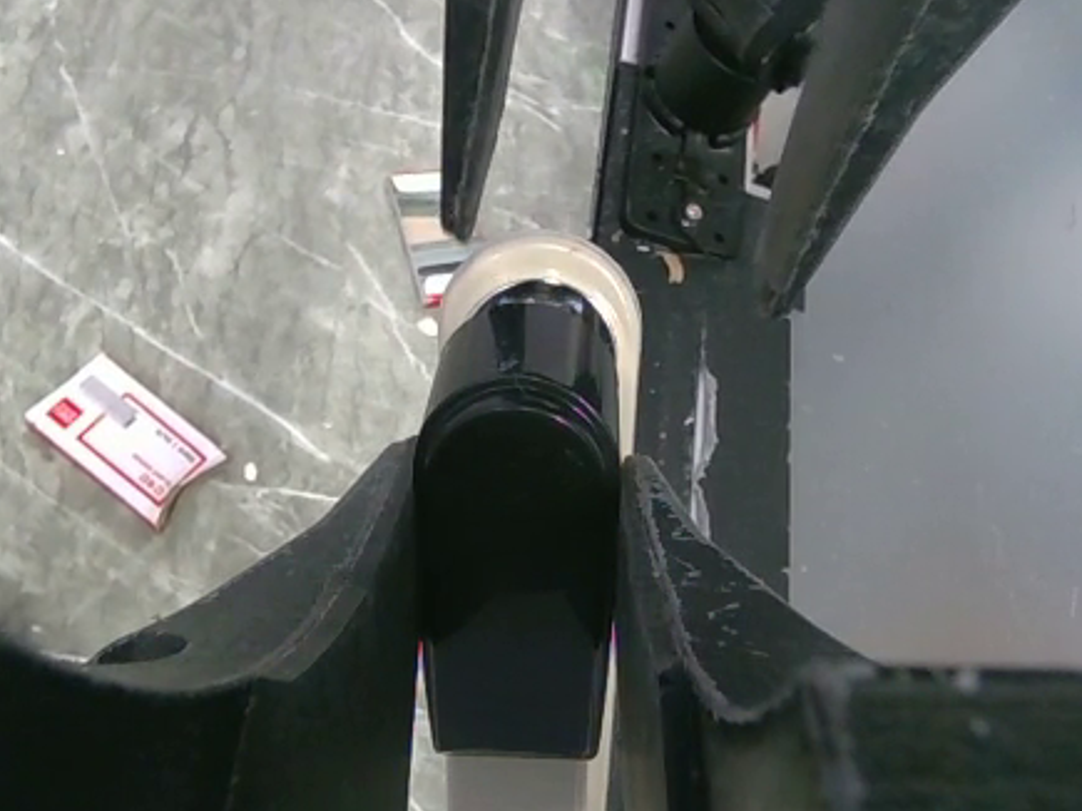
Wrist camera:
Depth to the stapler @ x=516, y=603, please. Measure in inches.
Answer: Roughly 4in.
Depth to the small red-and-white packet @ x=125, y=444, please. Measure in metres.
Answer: Estimated at 0.38m.
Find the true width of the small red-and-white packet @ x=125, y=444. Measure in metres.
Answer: Roughly 0.04m.
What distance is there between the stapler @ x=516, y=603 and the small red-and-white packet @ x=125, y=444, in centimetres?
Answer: ~34cm
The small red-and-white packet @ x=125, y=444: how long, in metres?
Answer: I'd guess 0.06m.
